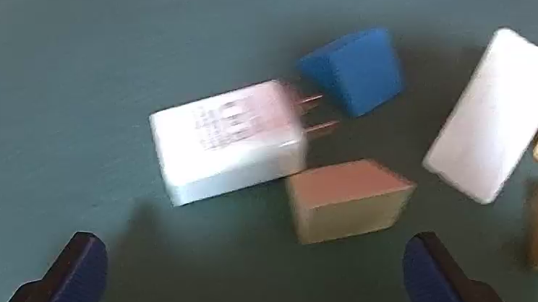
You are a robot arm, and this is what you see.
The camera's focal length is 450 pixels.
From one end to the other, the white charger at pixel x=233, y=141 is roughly 45 mm.
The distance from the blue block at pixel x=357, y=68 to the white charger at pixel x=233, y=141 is 62 mm.
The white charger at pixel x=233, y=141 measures 31 mm across.
